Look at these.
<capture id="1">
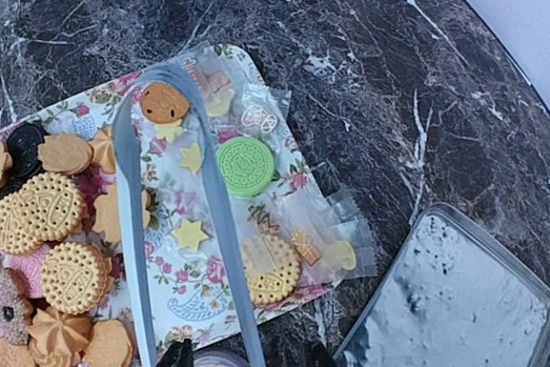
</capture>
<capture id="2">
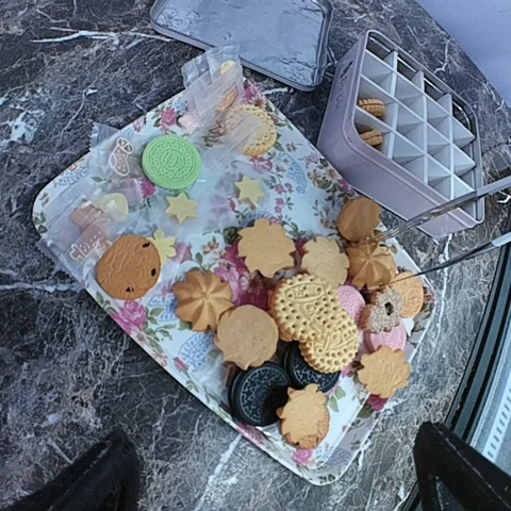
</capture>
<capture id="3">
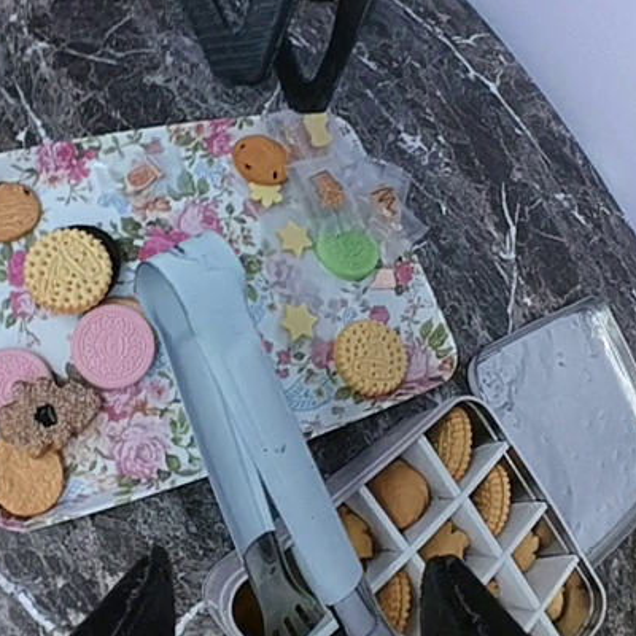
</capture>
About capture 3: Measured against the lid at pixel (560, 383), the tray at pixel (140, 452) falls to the left in the image.
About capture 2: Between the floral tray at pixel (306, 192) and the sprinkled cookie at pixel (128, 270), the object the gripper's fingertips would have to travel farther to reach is the floral tray.
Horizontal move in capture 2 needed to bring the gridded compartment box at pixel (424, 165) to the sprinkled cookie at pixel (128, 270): left.
